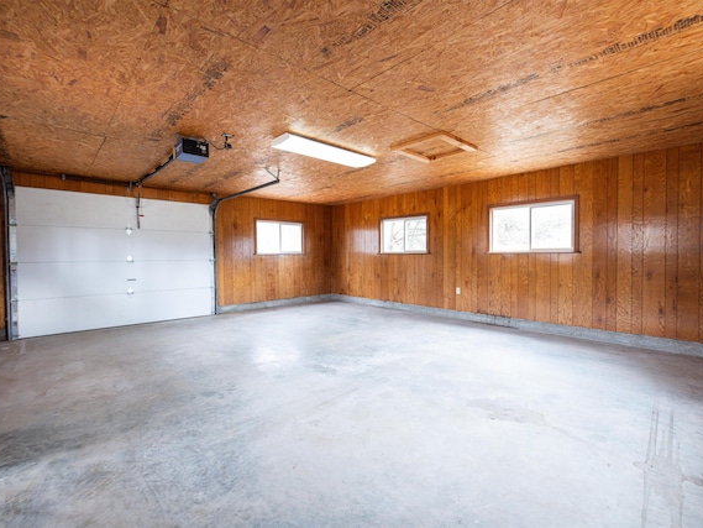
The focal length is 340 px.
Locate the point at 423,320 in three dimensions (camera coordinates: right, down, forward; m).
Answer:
(1.31, 1.03, 6.11)

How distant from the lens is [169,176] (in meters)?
5.49

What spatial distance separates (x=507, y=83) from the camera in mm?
2542

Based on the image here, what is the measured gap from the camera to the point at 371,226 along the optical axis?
7.93 metres

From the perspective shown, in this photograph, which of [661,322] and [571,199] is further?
[571,199]

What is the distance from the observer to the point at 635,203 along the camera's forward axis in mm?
4221

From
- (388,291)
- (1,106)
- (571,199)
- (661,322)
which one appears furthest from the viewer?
(388,291)

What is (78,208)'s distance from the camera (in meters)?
5.54

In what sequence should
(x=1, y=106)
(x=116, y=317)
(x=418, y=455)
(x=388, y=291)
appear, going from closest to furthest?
(x=418, y=455) → (x=1, y=106) → (x=116, y=317) → (x=388, y=291)

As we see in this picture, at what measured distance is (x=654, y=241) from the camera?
4096mm

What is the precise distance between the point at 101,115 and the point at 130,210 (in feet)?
10.9

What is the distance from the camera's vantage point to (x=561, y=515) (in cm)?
151

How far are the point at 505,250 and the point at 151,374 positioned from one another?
206 inches

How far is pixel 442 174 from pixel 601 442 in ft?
13.7

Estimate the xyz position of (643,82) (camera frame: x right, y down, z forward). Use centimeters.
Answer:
(220, -137, 248)

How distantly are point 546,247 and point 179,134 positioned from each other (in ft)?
16.8

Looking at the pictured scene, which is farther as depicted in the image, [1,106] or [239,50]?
[1,106]

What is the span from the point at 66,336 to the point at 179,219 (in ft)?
8.44

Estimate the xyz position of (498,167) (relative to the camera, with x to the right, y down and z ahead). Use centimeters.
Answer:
(218, -142, 494)

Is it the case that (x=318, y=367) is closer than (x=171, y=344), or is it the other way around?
(x=318, y=367)

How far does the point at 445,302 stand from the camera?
6.47 m

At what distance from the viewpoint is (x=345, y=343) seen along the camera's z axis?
4.57 metres

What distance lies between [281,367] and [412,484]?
6.99 ft
